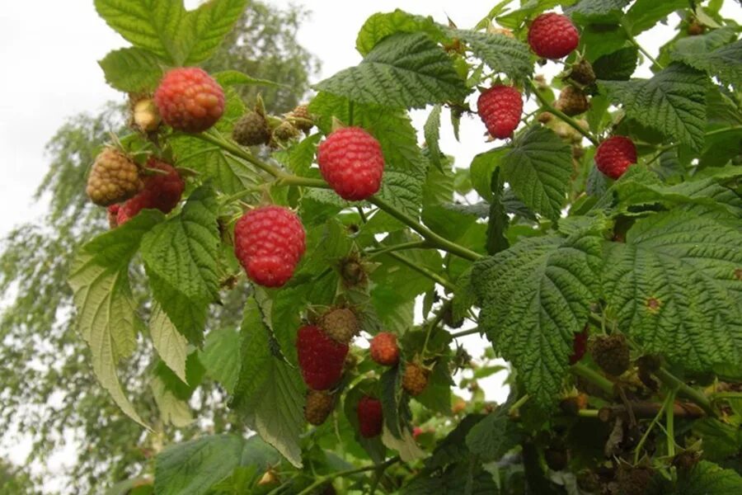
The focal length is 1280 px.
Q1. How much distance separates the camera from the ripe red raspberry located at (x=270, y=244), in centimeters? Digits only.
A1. 36.9

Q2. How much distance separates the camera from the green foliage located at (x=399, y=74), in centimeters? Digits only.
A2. 38.3

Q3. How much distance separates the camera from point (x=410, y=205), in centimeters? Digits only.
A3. 42.7

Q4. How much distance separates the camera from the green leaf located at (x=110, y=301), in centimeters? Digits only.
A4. 38.9

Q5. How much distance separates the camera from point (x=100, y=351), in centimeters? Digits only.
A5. 38.9

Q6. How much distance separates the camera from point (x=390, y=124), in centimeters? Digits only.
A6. 42.8

